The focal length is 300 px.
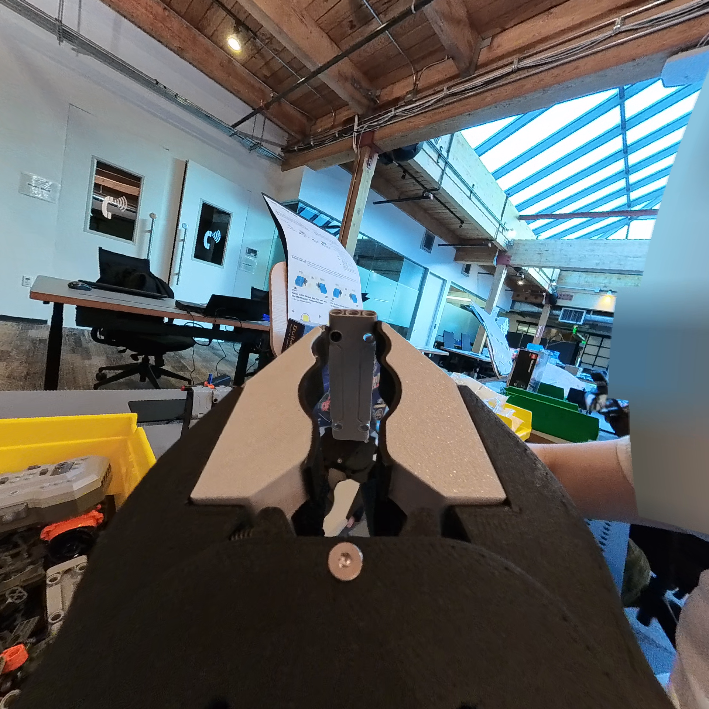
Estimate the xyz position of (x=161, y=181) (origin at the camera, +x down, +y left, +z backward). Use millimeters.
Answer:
(-2190, 2433, -3757)

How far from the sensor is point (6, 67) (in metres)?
2.799

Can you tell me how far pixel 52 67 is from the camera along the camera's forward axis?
2.967 m

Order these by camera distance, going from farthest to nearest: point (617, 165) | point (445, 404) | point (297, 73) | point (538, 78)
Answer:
point (617, 165), point (297, 73), point (538, 78), point (445, 404)

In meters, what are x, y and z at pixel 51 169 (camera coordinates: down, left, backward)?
(-1.953, 3.198, -3.144)

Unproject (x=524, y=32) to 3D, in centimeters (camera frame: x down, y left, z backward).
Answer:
(-248.9, -131.5, -230.1)

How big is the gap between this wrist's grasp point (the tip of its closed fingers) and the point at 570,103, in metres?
5.595

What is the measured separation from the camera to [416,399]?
3.52 inches

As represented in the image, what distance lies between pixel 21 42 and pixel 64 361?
122.20 inches

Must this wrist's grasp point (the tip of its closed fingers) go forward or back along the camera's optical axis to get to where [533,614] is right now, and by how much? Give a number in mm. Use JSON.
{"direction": "back", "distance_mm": 109}

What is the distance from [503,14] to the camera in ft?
7.537

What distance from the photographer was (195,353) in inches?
147.20

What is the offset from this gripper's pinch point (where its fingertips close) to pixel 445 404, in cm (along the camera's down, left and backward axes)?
(2.9, -2.7, 6.5)

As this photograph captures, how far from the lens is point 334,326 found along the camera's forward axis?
0.145 m

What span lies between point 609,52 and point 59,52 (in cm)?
483.4

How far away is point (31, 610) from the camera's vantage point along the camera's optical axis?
21.0 cm

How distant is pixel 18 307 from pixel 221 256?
226.7 cm

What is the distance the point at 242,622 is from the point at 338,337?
0.116 metres

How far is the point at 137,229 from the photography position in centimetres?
373.0

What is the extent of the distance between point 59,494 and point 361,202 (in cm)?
388.8

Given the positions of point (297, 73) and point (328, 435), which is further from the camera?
point (297, 73)

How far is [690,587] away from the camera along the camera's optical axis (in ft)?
3.114

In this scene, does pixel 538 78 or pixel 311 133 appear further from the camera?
pixel 311 133

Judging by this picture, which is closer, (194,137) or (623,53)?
(623,53)

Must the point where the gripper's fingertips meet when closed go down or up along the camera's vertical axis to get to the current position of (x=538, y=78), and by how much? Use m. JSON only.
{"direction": "up", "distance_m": 2.040}

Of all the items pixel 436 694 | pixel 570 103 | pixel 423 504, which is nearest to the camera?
pixel 436 694

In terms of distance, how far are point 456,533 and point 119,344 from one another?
2.637 metres
